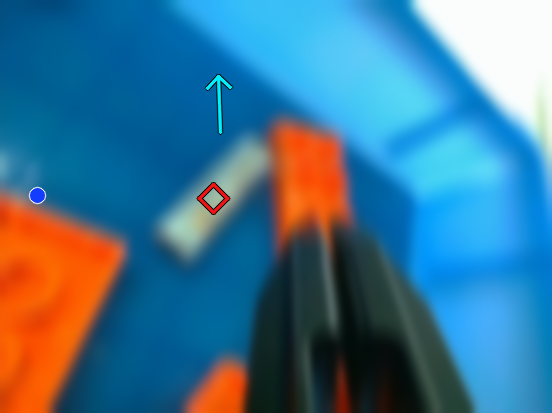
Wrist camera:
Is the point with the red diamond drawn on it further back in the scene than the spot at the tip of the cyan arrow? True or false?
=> False
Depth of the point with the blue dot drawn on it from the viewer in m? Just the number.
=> 0.091
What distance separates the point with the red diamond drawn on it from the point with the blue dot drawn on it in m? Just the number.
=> 0.051
